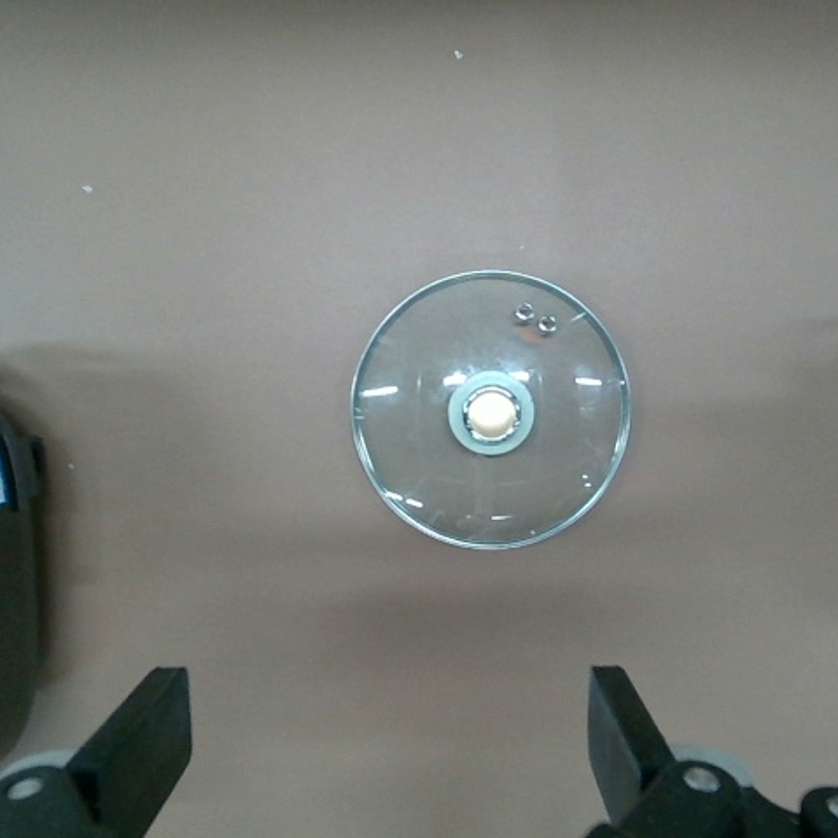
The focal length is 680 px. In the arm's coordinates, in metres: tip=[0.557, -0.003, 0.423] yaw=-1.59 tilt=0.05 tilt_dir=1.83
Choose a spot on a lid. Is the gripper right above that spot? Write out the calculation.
Lid: at (492, 392)
Going straight down, the gripper lands at: (448, 446)
Gap right in the picture: about 0.037 m
Gap up in the picture: about 0.049 m
Picture right, in the arm's axes = (cos(yaw), sin(yaw)) = (cos(-1.59), sin(-1.59)) = (-0.019, -1.000)
Picture up, in the arm's axes = (-sin(yaw), cos(yaw)) = (1.000, -0.019)
Move = gap right * picture right + gap up * picture up = 0.037 * (-0.019, -1.000) + 0.049 * (1.000, -0.019) = (0.048, -0.038) m
Target = tip + move = (0.557, -0.003) + (0.048, -0.038) = (0.605, -0.041) m
Distance to move = sqrt(0.048^2 + (-0.038)^2) = 0.061 m
Lined up (within 0.02 m)? 0.061 >= 0.02, so no
